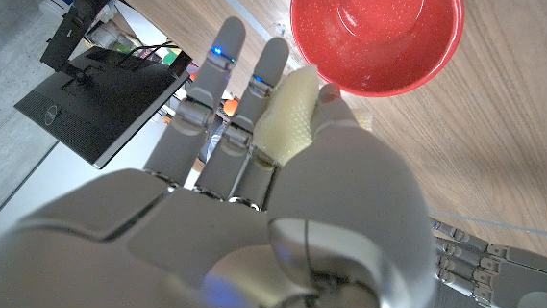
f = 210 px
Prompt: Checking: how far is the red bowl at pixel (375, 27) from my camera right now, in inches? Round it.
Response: Approximately 10 in.

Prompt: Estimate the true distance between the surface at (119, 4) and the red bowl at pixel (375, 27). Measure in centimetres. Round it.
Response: Approximately 96 cm.

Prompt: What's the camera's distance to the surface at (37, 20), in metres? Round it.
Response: Approximately 0.84 m.

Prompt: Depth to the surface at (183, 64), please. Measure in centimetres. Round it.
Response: Approximately 59 cm.

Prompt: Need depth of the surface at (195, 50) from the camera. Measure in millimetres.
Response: Approximately 497 mm.

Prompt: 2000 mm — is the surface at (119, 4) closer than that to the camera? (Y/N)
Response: Y.

